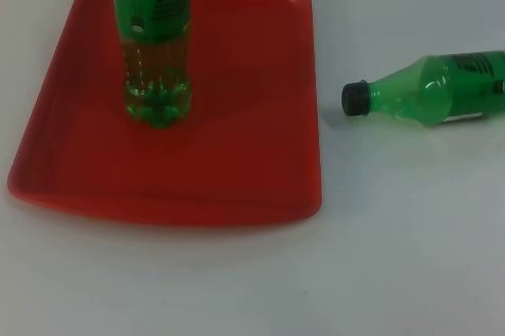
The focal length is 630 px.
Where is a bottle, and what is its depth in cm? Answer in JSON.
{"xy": [444, 88], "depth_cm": 54.2}
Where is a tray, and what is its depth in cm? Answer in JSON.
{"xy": [239, 164], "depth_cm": 54.1}
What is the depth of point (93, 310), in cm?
44.7
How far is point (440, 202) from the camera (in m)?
0.52
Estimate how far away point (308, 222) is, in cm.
50.5
